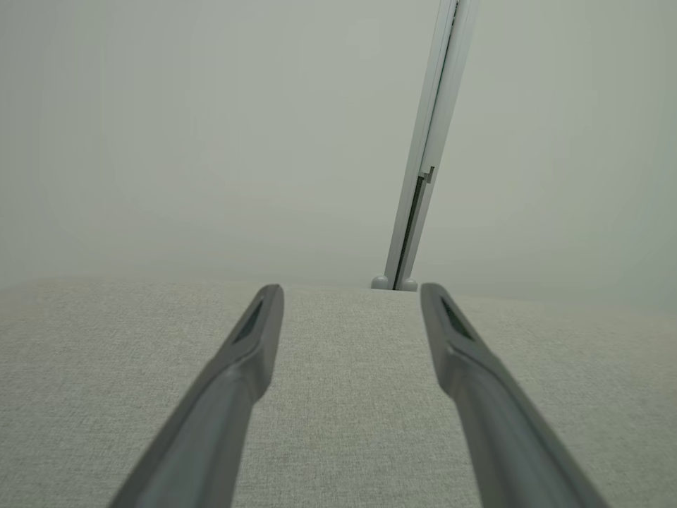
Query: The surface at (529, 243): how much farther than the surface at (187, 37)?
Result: 0.189 m.
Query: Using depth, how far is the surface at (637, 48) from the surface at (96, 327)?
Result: 1.001 m.
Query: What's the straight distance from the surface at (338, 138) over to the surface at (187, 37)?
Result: 0.300 m.
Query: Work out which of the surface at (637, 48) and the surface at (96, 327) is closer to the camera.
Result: The surface at (96, 327).
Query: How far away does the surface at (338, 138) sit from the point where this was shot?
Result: 0.671 m.
